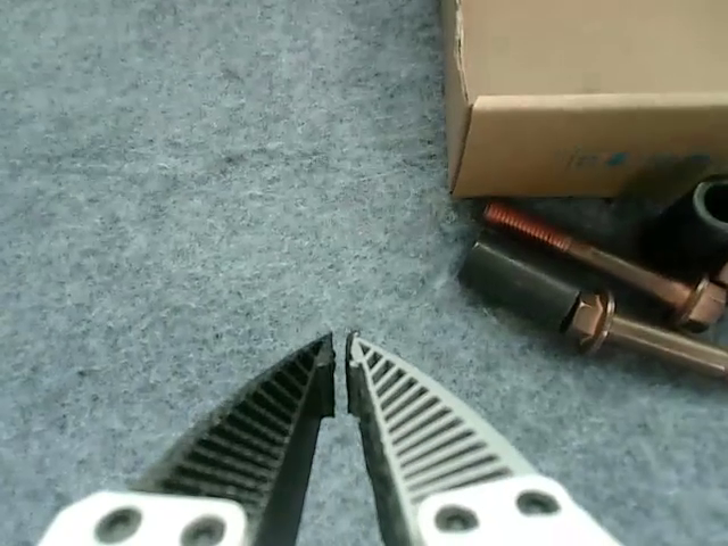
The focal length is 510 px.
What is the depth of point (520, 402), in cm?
15.7
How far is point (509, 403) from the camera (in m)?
0.157
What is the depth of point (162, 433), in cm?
16.2
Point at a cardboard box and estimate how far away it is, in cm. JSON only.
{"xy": [577, 97], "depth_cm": 13.0}
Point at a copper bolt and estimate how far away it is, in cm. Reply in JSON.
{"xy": [595, 323], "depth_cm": 14.9}
